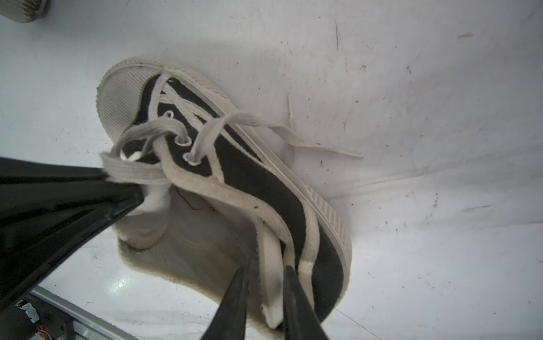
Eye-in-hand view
Operator: Does the shoe at (172, 136) appear on the left or right relative to the tool tip?
Robot: left
Operator: Tell me whether the shoe at (172, 136) is above or below the gripper axis in the wrist view, and how far. Give it in centimeters. Just the number. Use signs: + is down.
Robot: -5.6
Operator: How much more forward travel do the fingers need to be level with the shoe at (172, 136) in centimeters? Just the number.
Robot: 3.9
